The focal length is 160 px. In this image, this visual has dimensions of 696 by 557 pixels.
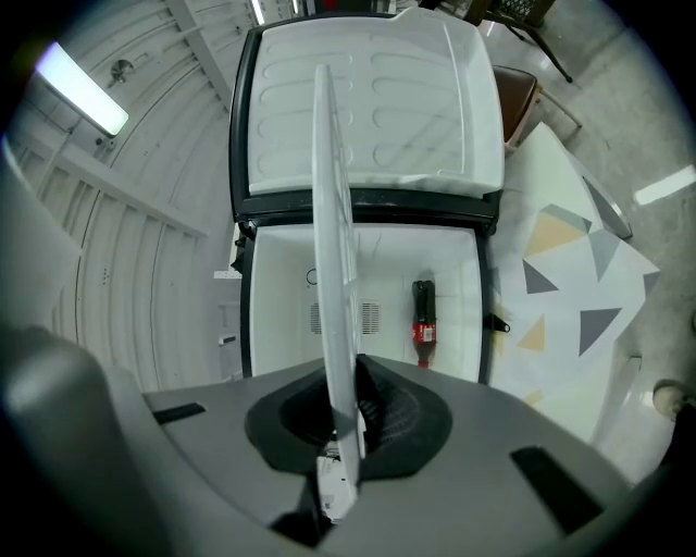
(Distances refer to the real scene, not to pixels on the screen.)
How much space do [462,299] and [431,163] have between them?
266mm

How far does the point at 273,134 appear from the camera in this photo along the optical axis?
0.601 ft

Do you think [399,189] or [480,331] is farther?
[480,331]

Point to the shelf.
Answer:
(335, 251)

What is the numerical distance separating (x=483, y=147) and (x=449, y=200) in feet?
0.323

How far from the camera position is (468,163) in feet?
0.587

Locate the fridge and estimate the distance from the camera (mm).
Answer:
(284, 325), 364 mm

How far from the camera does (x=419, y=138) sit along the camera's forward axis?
0.582 ft

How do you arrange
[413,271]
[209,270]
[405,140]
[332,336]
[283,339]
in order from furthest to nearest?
[209,270] → [413,271] → [283,339] → [405,140] → [332,336]

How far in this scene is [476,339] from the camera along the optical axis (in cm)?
25.4

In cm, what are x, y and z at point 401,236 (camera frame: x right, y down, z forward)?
(9.6, -7.6, 30.1)

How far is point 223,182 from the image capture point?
1712mm

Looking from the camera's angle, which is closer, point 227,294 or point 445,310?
point 445,310

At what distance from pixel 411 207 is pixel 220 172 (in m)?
2.679

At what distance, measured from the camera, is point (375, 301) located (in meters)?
0.462

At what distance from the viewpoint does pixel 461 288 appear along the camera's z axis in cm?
31.0

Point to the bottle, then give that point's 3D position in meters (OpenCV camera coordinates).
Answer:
[423, 309], at (0.189, 0.086, 0.405)

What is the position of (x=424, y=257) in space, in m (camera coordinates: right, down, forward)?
(0.189, -0.050, 0.402)

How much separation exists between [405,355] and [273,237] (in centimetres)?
44.9

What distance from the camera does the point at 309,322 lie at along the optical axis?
45.6 cm

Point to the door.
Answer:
[370,98]
